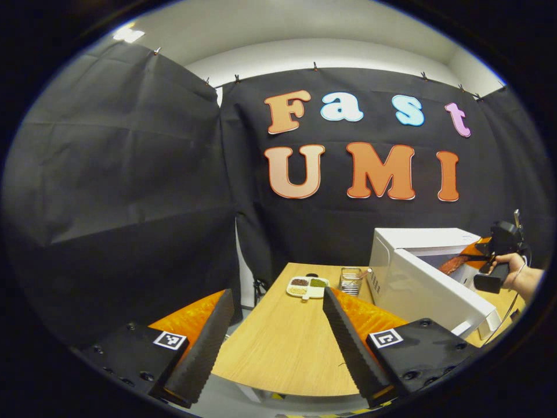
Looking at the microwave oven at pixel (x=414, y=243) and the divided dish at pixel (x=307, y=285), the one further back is the divided dish.
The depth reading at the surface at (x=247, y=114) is 104.1 cm.
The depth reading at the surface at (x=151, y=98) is 56.5 cm.
